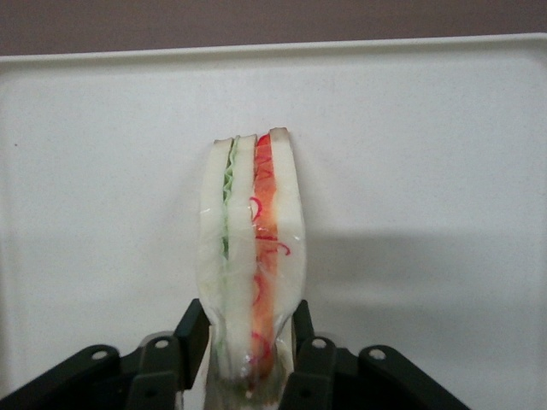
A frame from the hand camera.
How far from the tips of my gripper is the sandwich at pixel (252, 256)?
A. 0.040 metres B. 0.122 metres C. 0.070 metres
A
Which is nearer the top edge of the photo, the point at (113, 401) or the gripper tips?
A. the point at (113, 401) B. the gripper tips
B
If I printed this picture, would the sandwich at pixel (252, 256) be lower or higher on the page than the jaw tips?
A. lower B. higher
B
